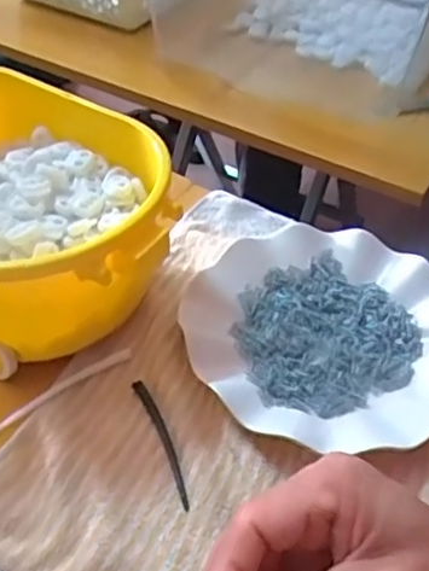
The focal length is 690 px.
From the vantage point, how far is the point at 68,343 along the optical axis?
421mm

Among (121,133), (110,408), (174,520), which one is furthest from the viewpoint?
(121,133)

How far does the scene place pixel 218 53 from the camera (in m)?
0.79

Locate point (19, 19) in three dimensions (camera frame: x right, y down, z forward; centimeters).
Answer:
(-22.4, -30.7, 79.7)

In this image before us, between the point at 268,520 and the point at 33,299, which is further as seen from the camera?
the point at 33,299

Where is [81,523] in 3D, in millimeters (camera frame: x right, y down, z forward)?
(-68, 122, 367)

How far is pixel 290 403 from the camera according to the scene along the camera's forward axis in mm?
414

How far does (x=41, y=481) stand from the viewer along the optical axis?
385mm

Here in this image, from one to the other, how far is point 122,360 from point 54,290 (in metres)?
0.09

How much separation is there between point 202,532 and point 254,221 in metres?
0.25

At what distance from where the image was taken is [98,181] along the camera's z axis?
46.1cm

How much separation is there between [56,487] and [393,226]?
39.26 inches

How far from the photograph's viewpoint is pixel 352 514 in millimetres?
273

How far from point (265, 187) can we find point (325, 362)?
80.7 centimetres

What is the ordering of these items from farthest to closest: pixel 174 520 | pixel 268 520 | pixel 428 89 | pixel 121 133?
pixel 428 89 → pixel 121 133 → pixel 174 520 → pixel 268 520

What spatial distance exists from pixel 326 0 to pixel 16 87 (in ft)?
1.43

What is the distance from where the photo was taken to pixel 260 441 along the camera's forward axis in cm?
39.6

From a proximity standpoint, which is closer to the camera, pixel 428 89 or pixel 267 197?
pixel 428 89

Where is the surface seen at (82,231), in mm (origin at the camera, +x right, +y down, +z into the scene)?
(-81, -34, 432)

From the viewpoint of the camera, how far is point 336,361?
0.44m

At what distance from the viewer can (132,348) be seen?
17.75 inches

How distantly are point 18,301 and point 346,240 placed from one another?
9.73 inches

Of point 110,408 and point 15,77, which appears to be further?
point 15,77
